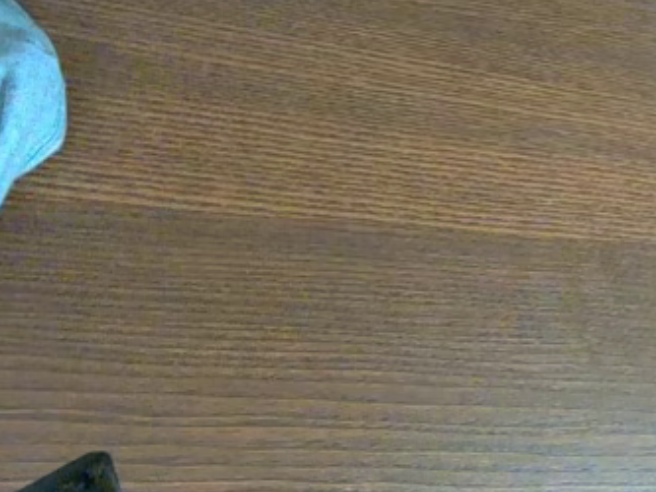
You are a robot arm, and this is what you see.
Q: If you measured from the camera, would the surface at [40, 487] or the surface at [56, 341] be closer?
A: surface at [40, 487]
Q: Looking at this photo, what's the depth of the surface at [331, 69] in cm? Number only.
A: 24.8
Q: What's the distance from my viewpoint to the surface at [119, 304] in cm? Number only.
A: 23.5
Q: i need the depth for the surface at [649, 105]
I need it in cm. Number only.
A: 26.2
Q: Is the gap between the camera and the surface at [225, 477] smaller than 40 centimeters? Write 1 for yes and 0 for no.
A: 1
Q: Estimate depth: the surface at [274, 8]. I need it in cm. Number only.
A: 24.7
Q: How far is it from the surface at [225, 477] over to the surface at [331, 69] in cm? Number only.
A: 15.4
